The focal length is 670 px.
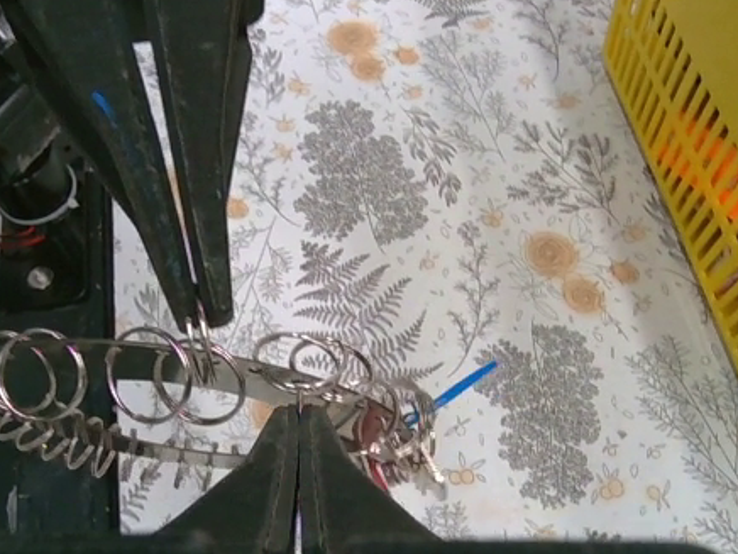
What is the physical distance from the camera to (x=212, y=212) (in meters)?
0.13

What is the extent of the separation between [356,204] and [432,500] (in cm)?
24.0

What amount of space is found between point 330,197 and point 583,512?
0.30 m

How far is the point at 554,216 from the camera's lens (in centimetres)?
54.4

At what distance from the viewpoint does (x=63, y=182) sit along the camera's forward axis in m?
0.51

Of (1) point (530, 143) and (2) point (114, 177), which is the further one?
(1) point (530, 143)

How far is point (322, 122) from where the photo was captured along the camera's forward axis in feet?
1.93

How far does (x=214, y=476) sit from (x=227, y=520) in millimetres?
375

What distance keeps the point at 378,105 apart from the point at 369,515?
1.786 ft

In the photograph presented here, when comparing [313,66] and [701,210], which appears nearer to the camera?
[701,210]

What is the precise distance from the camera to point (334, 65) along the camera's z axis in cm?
62.1

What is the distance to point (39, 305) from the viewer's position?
0.48m

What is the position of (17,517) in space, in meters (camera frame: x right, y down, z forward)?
(-0.233, 0.159, 0.409)

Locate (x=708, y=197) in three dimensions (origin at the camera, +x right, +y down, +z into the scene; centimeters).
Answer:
(23.1, -5.3, 48.1)

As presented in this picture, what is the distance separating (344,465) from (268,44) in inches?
23.28

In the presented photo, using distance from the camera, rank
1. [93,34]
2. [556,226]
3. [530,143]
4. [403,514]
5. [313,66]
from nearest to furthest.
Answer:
[403,514] → [93,34] → [556,226] → [530,143] → [313,66]

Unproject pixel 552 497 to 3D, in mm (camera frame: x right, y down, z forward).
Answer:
(119, 143, 433)

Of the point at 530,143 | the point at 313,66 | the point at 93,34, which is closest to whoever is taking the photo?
the point at 93,34

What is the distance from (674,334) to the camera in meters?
0.49

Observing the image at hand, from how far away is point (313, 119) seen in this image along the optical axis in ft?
1.93

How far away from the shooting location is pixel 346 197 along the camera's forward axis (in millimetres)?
548

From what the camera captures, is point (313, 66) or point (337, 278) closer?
point (337, 278)

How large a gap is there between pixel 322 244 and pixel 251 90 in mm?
176
